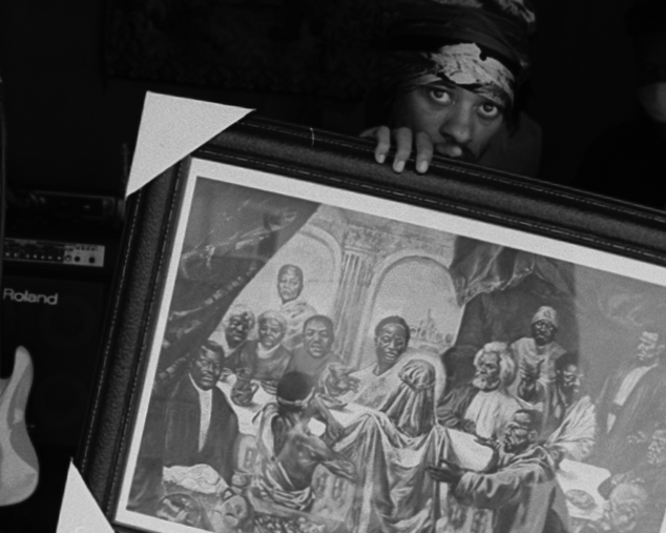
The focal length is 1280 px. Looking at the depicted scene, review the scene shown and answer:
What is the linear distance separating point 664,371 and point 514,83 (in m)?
0.54

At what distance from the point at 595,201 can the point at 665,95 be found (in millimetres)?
1841

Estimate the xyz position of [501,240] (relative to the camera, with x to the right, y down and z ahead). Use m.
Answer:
(0.22, -0.03, 1.65)

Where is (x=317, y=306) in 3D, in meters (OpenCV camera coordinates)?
(-0.02, 0.05, 1.66)

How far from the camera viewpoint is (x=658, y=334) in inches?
65.1

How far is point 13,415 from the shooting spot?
387 cm

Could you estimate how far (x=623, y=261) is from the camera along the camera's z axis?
165cm

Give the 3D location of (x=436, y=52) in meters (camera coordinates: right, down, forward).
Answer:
(0.15, -0.32, 1.89)

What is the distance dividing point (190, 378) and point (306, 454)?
0.18m

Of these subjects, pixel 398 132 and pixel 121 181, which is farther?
pixel 121 181

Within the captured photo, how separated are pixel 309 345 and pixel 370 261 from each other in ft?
0.44

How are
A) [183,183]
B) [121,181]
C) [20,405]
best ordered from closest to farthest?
[183,183] → [20,405] → [121,181]

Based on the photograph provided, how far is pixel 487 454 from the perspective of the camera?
65.9 inches

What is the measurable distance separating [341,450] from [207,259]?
1.01ft

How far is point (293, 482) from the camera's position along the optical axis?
167 cm

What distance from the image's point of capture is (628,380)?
166 centimetres

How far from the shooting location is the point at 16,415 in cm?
388

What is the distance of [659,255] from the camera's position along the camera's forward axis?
5.41ft

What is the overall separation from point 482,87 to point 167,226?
0.54 metres

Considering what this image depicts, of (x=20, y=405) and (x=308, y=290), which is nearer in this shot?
(x=308, y=290)

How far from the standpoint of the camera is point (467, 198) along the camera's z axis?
64.8 inches

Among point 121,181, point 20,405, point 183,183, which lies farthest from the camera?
point 121,181

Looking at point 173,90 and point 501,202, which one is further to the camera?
point 173,90
